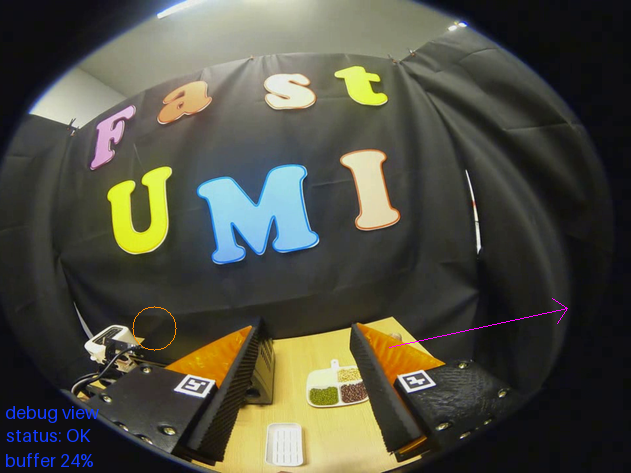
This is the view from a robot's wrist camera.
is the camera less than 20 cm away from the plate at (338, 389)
No.

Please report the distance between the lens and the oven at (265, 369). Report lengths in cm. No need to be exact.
39

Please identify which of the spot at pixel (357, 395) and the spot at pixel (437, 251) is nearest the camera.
spot at pixel (357, 395)

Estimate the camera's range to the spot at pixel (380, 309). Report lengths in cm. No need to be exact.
71

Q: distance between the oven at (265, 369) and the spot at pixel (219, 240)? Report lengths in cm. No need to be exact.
44

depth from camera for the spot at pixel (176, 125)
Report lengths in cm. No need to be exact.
54

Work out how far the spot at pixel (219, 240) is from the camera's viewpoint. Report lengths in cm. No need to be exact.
60

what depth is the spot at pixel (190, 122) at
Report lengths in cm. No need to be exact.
55

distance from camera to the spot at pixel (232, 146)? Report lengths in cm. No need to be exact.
60

